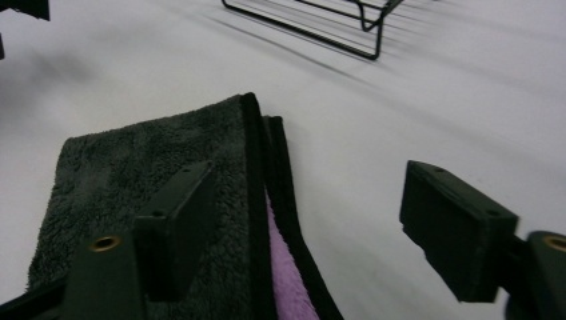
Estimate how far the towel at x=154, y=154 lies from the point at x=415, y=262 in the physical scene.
Approximately 161 mm.

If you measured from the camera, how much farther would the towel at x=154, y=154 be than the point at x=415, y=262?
Approximately 41 mm.

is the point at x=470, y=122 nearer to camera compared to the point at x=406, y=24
Yes.

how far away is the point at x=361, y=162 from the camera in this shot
Approximately 180 mm.

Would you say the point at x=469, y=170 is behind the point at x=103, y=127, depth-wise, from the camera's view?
No.

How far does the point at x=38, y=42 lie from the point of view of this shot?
Approximately 351 mm.

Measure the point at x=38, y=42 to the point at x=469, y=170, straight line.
Approximately 470 mm.

